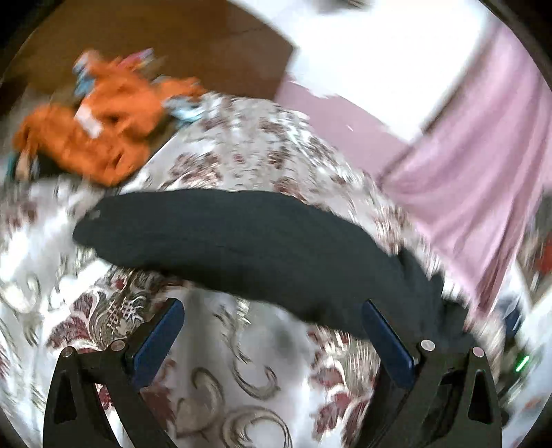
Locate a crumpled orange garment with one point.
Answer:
(104, 131)

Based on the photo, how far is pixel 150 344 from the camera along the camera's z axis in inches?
2.70

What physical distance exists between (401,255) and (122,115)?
537 millimetres

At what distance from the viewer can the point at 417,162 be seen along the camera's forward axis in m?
0.815

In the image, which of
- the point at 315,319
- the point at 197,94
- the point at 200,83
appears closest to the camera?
the point at 315,319

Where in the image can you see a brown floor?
[155, 38]

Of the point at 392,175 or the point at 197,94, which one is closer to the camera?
the point at 197,94

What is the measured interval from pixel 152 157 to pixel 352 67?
120.3 centimetres

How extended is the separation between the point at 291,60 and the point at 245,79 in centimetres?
42.0

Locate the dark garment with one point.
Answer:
(242, 238)

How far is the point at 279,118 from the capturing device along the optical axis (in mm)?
932

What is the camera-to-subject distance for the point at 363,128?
1.000m

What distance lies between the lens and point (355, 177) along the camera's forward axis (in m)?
0.833

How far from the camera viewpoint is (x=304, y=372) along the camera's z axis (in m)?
0.142

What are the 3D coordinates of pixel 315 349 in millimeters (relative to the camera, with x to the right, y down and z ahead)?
(35, 91, 158)

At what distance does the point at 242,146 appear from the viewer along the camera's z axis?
1.915 feet

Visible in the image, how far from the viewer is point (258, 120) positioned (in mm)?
828

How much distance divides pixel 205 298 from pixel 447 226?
130.9 cm

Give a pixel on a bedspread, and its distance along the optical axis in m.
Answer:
(242, 365), 0.124 m

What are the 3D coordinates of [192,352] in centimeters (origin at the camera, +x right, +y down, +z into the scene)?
(-5.2, 7.3, 11.6)

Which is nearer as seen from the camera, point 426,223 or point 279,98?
point 426,223
